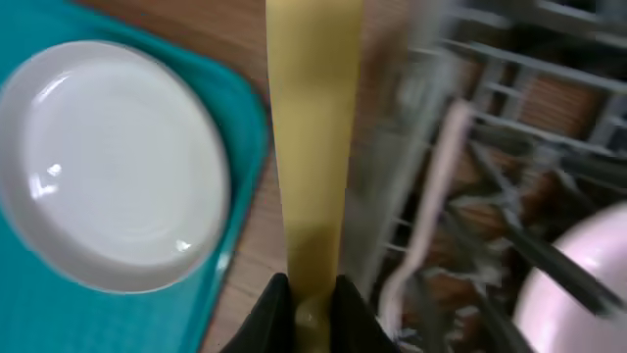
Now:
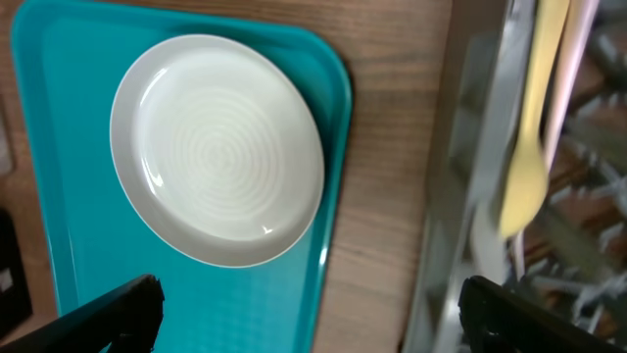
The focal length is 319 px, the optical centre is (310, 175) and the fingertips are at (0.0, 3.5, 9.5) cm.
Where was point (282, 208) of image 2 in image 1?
[187, 229]
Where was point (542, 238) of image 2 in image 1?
[414, 309]
